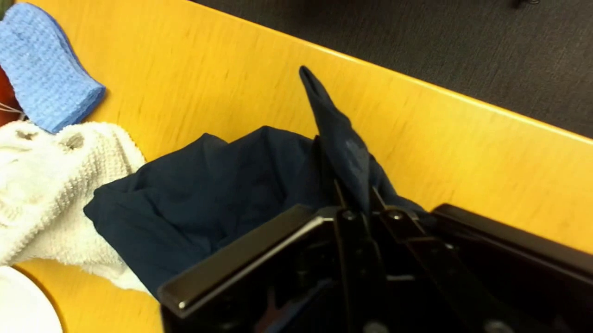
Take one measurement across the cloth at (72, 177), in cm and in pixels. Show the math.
Real size: about 13.0 cm
Edges: (72, 125), (72, 264)
Size in the image = 264 - 125 = 139 px
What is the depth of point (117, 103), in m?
0.319
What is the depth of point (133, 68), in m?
0.310
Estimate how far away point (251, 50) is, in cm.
28.6
